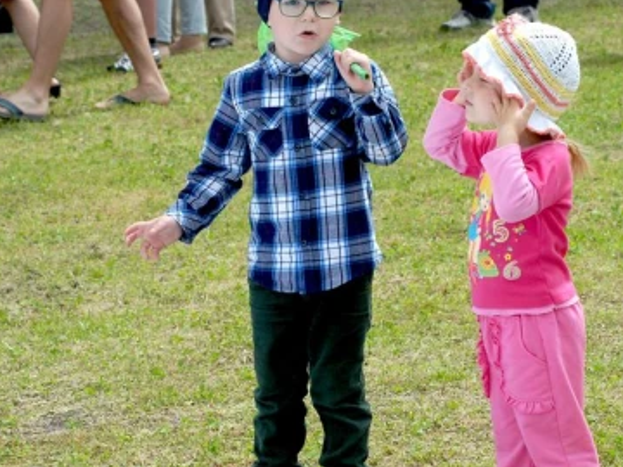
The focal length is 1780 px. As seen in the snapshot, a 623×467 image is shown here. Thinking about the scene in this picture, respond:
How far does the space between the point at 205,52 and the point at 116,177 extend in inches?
121

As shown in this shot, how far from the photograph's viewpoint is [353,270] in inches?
168

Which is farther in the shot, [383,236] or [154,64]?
[154,64]

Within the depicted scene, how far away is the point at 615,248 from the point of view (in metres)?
6.73

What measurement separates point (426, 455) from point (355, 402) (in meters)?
0.52

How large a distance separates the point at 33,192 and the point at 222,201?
3.77 meters

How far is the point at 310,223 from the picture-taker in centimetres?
427

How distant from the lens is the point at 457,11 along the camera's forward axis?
12.4 metres

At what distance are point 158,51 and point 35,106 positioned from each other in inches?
68.3

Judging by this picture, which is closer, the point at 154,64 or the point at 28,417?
the point at 28,417

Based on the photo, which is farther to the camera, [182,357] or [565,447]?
[182,357]

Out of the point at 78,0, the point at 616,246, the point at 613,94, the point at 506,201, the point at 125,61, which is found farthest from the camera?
the point at 78,0

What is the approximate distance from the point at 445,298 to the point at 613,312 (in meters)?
0.63

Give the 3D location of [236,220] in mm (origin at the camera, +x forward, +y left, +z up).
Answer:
(7518, 317, 54)

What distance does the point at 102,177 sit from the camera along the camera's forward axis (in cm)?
825

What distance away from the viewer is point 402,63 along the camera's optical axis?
1031 cm

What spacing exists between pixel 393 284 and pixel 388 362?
0.86 meters

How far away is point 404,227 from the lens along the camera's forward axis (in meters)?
7.24

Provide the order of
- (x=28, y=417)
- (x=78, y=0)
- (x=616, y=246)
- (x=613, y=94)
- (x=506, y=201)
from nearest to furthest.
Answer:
(x=506, y=201), (x=28, y=417), (x=616, y=246), (x=613, y=94), (x=78, y=0)

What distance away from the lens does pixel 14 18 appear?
9869 mm

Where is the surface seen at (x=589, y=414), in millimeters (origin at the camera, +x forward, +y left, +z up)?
(5056, -793, -516)

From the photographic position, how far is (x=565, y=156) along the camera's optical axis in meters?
3.88

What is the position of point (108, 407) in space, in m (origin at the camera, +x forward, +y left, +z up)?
(5.45, 0.62, -0.53)
